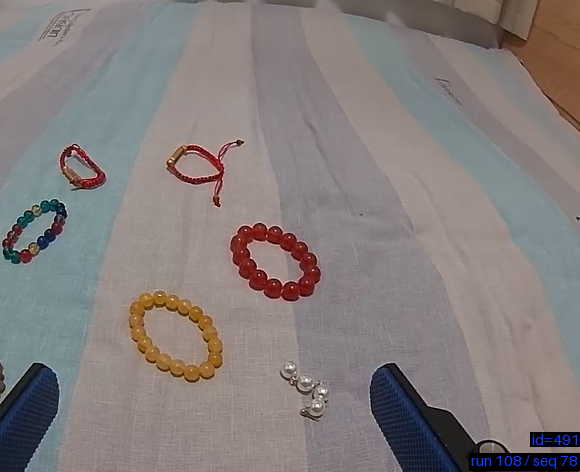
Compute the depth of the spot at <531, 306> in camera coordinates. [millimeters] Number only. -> 337
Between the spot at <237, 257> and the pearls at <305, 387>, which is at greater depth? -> spot at <237, 257>
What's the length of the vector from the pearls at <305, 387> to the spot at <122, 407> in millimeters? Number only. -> 116
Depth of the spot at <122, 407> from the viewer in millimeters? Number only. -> 201
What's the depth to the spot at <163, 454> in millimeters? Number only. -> 187
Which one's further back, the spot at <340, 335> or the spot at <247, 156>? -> spot at <247, 156>
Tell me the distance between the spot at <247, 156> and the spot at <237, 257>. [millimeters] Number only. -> 159
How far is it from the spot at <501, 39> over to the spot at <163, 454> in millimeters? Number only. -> 1691
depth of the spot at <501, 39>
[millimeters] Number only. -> 1247
